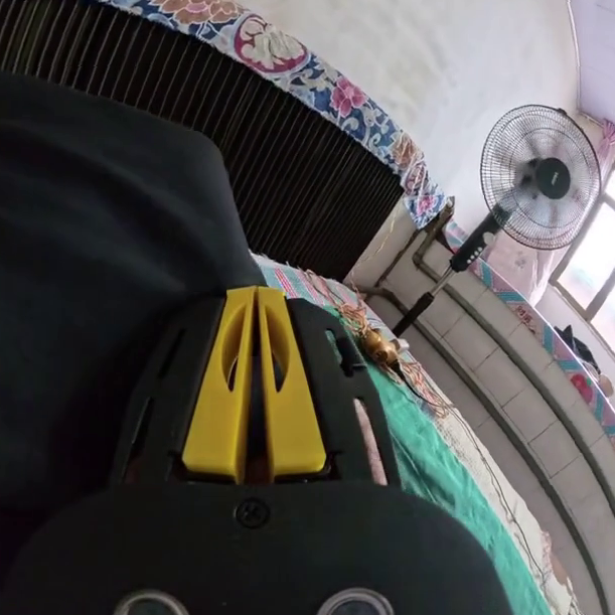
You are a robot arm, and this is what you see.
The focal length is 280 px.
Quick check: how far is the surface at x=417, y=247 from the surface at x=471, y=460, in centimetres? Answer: That's roughly 105.4 centimetres.
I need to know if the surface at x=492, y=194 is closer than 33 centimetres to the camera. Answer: no
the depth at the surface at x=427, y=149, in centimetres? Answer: Around 96.0 centimetres.
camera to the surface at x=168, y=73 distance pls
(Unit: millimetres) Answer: Around 339 millimetres.
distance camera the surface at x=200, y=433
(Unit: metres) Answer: Approximately 0.063 metres.
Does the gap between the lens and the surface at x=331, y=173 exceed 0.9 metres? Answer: no
